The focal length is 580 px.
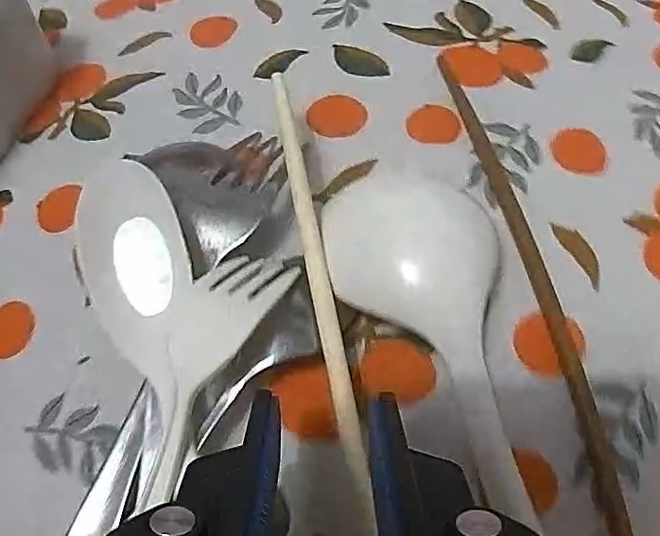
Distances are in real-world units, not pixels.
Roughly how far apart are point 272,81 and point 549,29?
0.396 feet

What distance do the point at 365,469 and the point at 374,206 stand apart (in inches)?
2.85

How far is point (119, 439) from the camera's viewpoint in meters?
0.154

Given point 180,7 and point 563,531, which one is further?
point 180,7

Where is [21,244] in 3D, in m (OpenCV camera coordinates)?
(-0.112, -0.009, 0.191)

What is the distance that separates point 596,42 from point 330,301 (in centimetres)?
16.8

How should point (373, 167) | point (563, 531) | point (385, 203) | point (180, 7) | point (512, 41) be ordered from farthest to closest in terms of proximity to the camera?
1. point (180, 7)
2. point (512, 41)
3. point (373, 167)
4. point (385, 203)
5. point (563, 531)

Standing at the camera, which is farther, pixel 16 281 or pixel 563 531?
pixel 16 281

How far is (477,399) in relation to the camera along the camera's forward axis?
0.487ft

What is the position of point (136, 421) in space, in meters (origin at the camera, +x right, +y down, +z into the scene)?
(-0.055, 0.043, 0.155)

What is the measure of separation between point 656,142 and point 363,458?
155 millimetres

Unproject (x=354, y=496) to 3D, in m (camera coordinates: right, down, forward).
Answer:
(0.006, 0.059, 0.142)

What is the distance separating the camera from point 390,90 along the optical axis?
0.690 ft

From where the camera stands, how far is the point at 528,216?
0.587 feet

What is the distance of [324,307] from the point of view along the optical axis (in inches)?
6.09

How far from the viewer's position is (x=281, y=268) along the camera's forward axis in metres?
0.157

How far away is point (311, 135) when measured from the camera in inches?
7.96

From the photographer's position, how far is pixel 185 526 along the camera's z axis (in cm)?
7.6

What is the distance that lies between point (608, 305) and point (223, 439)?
117 millimetres

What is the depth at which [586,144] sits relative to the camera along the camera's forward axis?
192mm

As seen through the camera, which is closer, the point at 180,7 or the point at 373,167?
the point at 373,167

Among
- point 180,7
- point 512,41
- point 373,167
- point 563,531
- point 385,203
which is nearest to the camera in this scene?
point 563,531
